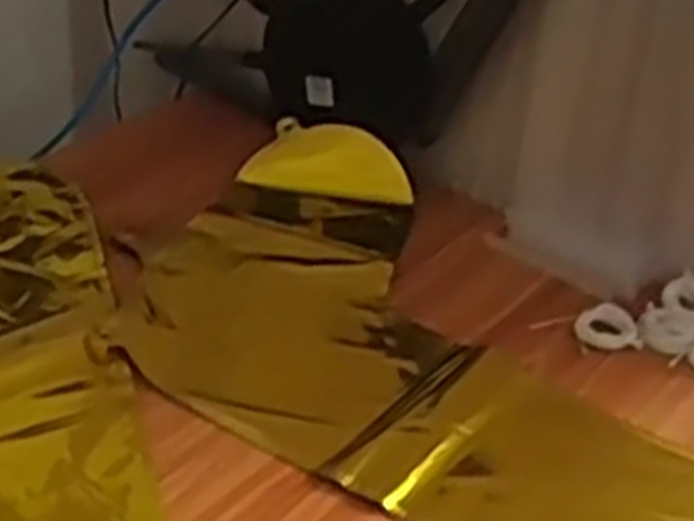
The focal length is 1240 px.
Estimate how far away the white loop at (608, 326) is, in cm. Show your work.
Endpoints: (573, 327), (637, 327)
Real span ≈ 3.4 cm
Span in pixels = 637 - 573 = 64 px
Depth = focal length × real span / span in pixels = 1240 × 3.4 / 64 = 65.9 cm
